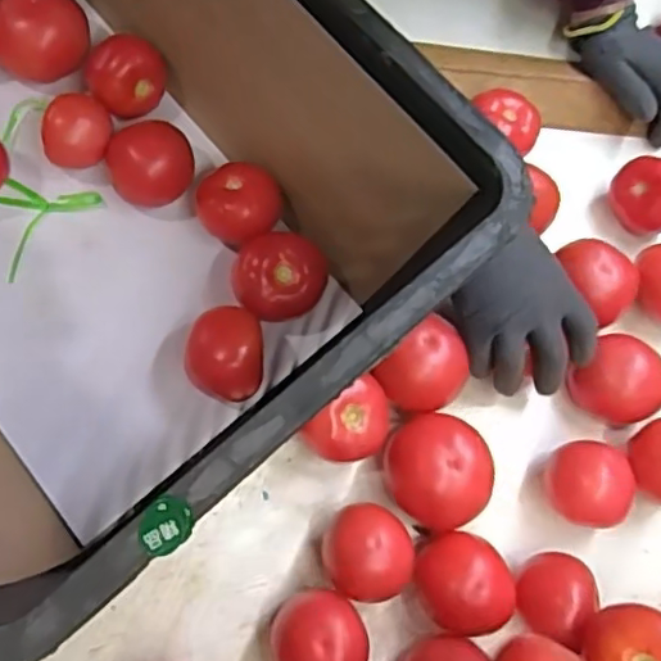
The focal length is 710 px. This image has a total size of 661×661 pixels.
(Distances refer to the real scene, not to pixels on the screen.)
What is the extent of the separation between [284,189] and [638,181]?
30.1cm

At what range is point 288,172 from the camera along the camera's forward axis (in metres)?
0.553

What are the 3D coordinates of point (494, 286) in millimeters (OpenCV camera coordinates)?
(115, -33, 523)

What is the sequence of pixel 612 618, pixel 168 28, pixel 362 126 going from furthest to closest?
1. pixel 168 28
2. pixel 612 618
3. pixel 362 126

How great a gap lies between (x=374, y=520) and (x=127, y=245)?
0.281 m

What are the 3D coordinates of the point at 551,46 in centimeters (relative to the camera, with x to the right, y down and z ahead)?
(21.9, -28.5, 71.2)

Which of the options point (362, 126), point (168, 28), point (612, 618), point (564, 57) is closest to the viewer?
point (362, 126)

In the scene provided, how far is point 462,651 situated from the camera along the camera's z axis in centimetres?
51.7

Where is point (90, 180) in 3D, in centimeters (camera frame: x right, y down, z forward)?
(-20.2, -12.6, 57.2)

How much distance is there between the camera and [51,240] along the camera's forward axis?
551mm

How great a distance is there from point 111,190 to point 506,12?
1.480ft

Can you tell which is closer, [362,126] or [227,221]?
[362,126]

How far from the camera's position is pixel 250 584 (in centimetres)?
54.1

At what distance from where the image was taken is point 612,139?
68.6cm

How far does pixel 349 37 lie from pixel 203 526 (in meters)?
0.363

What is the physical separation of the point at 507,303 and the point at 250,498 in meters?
0.238

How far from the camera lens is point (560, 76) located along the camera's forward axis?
26.62 inches

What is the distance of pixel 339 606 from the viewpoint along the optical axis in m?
0.508

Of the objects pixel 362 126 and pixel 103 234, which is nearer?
pixel 362 126

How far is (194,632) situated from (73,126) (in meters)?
0.386

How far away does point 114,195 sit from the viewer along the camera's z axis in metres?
0.568

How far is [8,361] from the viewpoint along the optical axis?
0.520 metres

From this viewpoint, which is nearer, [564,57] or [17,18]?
[17,18]
